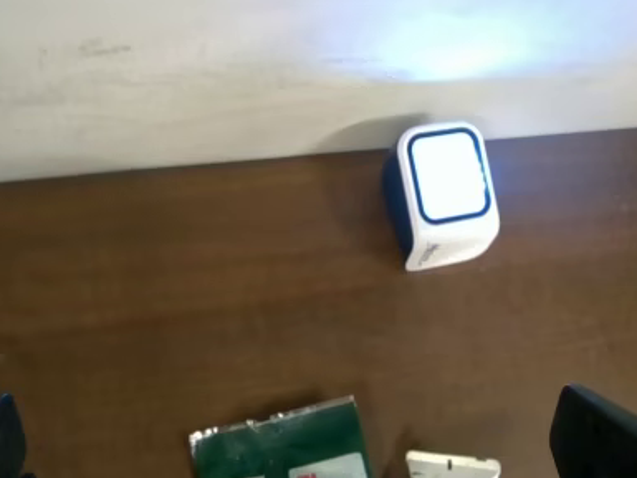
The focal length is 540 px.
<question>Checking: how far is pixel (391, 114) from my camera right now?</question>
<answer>53.7 cm.</answer>
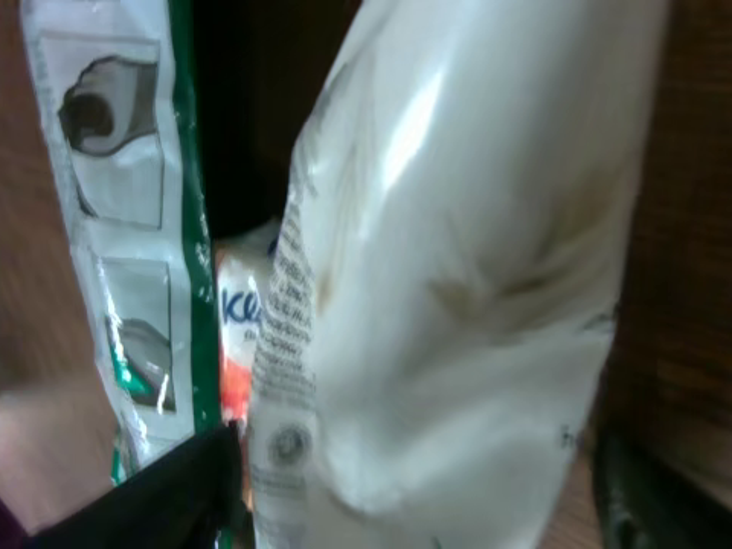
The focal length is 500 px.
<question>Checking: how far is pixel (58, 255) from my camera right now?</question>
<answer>25.0 cm.</answer>
